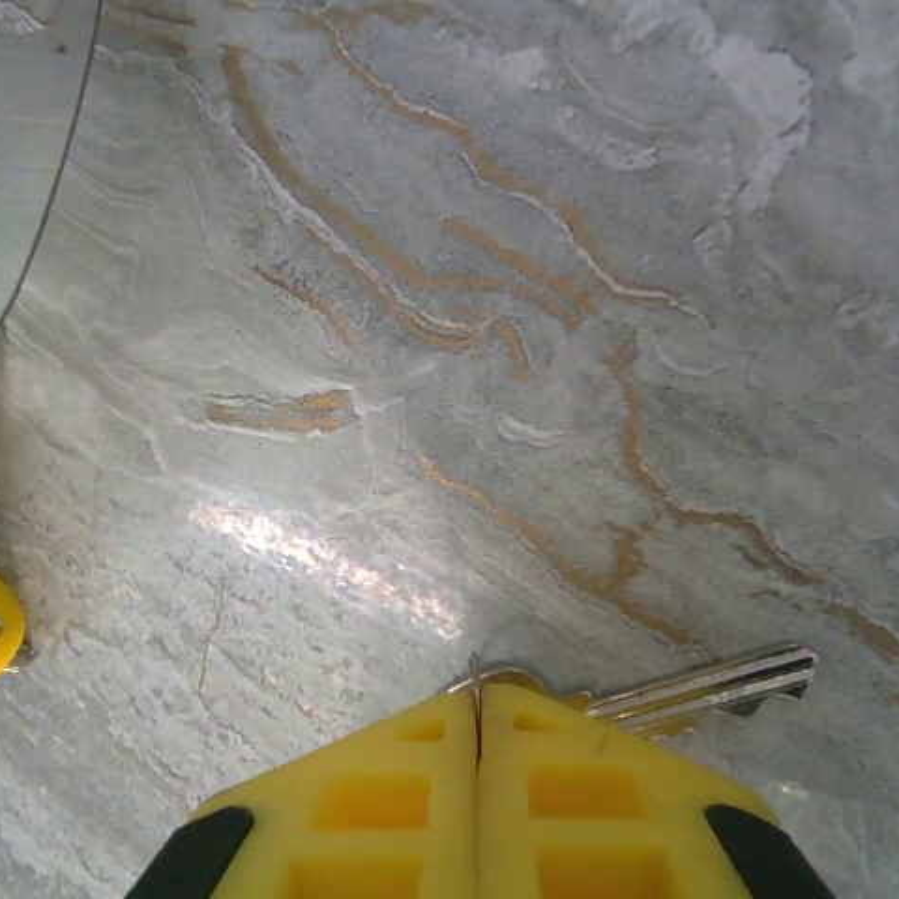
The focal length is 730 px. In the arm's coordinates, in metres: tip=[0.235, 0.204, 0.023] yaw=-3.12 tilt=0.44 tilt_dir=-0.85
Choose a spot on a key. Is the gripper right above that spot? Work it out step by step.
Key: pixel (716, 684)
Going straight down, the gripper lands at: (498, 694)
Gap right in the image ≈ 0.029 m
Gap up in the image ≈ 0.004 m
Image right, in the arm's axes = (cos(yaw), sin(yaw)) = (cos(-3.12), sin(-3.12)) = (-1.000, -0.022)
Image up, in the arm's axes = (-sin(yaw), cos(yaw)) = (0.022, -1.000)
Move = gap right · image right + gap up · image up = 0.029 · (-1.000, -0.022) + 0.004 · (0.022, -1.000) = (-0.029, -0.005) m
New position = tip + move = (0.235, 0.204) + (-0.029, -0.005) = (0.206, 0.199) m
Length of the move = √((-0.029)² + (-0.005)²) = 0.029 m
Lined up (within 0.02 m)? 0.029 ≥ 0.02, so no
